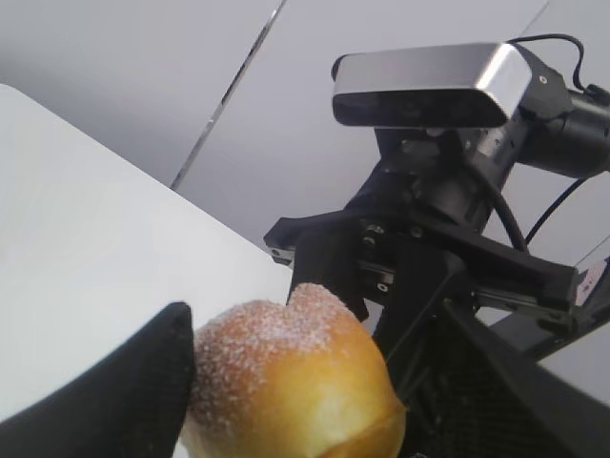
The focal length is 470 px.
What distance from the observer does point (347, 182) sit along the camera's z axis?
3.024 ft

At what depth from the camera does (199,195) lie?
3.138 feet

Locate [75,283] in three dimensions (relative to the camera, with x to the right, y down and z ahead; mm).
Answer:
(-245, 75, 504)

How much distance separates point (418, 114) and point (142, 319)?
446 mm

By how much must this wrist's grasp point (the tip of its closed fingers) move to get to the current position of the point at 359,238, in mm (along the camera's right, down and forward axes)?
(20, -21, 74)

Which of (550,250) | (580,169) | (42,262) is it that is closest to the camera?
(580,169)

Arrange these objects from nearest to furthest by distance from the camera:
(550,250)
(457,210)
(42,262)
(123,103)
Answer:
(457,210) < (42,262) < (123,103) < (550,250)

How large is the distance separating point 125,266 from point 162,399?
505 mm

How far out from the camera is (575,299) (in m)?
0.161

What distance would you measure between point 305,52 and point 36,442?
0.801 m

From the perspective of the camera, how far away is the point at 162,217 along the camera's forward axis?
684mm

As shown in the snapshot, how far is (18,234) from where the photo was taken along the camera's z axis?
509 millimetres

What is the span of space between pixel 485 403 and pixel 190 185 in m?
0.900

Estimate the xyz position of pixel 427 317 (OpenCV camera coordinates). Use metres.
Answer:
(0.040, 0.034, 0.154)

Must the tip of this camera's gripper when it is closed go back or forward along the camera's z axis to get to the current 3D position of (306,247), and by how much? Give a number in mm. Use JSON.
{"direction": "forward", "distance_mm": 80}

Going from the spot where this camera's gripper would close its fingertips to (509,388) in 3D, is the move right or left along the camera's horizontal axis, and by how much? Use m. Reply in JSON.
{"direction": "right", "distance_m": 0.032}

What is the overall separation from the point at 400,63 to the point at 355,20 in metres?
0.668

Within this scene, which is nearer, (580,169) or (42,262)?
(580,169)

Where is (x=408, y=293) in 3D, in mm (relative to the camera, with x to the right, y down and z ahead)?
(35, 28, 162)

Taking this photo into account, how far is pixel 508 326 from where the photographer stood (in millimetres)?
593

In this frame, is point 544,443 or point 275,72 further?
point 275,72

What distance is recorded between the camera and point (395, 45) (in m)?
0.794

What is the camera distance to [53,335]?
0.444 meters

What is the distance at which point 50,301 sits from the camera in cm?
46.9

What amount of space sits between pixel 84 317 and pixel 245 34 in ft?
1.721

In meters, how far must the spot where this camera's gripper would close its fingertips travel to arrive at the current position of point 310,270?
0.073

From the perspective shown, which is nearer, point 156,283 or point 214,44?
point 156,283
